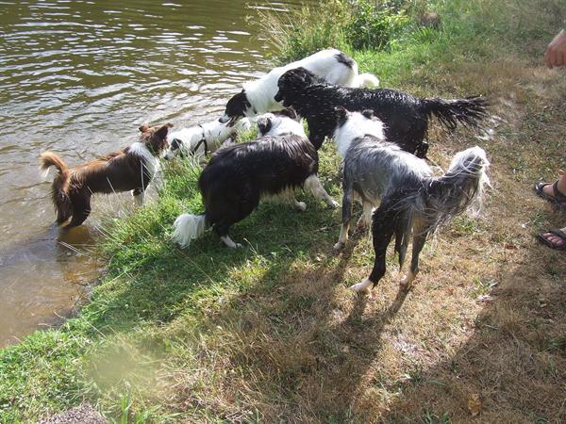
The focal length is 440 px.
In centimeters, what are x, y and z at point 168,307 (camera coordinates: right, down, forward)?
(-90, 75, 344)

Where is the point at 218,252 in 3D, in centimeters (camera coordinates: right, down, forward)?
(-61, 38, 412)

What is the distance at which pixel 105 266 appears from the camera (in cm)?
451

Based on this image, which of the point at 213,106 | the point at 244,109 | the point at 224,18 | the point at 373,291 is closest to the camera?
the point at 373,291

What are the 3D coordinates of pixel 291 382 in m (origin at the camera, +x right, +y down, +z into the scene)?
(0.05, 1.04, 2.67)

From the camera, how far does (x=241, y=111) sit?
21.5 ft

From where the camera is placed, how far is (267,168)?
13.2ft

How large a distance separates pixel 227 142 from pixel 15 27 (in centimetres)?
784

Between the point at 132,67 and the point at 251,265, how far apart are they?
22.9 feet

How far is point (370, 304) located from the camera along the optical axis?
325 cm

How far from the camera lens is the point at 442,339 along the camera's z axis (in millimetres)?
2930

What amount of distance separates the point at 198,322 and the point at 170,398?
0.63 meters

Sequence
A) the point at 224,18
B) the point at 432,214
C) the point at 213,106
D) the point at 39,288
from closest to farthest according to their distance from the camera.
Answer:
the point at 432,214 < the point at 39,288 < the point at 213,106 < the point at 224,18

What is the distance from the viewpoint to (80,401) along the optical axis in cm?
273

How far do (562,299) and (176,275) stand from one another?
9.94 feet

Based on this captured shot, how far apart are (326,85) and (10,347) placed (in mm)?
3952

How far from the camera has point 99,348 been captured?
10.2ft

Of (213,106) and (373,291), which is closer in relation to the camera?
(373,291)

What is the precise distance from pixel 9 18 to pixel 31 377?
447 inches

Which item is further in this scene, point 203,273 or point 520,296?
point 203,273

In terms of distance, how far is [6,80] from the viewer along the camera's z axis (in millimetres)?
8141

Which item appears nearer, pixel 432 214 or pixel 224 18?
pixel 432 214

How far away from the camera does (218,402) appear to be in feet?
8.45
